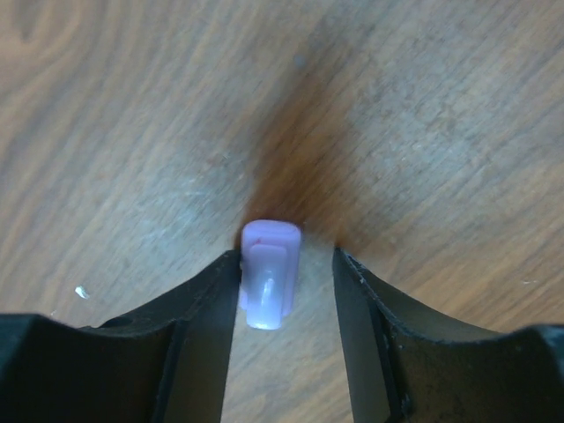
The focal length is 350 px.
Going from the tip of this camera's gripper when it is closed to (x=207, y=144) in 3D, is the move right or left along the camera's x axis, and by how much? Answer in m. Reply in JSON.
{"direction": "left", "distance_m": 0.030}

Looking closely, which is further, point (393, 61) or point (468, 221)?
point (468, 221)

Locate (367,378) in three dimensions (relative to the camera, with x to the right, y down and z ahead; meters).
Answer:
(0.020, 0.041, 0.088)

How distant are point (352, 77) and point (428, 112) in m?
0.031

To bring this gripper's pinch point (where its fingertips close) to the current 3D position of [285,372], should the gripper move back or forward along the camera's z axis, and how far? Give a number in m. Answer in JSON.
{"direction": "forward", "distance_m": 0.031}

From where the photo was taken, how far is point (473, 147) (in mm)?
130

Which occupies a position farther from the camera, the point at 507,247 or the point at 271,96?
the point at 507,247

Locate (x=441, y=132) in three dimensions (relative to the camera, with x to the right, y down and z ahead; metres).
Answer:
(0.057, -0.031, 0.128)

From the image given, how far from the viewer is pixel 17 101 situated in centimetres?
12.9

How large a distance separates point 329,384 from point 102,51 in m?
0.182

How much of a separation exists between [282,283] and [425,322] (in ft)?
0.242

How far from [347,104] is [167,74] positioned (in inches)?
2.58

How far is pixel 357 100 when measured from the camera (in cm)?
12.4

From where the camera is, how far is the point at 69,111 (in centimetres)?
13.0

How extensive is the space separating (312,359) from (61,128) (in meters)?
0.153

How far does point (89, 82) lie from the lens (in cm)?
12.5

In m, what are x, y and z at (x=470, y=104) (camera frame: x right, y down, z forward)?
(0.065, -0.040, 0.123)

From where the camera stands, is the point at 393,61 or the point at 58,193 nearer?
the point at 393,61

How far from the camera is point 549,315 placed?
6.29 inches

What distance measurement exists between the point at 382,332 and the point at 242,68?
3.84 inches

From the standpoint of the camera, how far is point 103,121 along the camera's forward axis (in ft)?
0.430

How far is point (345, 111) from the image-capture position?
126mm

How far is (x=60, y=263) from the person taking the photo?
0.159m

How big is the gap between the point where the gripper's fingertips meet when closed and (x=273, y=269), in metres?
0.012

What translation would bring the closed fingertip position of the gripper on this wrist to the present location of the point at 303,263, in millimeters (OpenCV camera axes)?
(8, 3, 4)
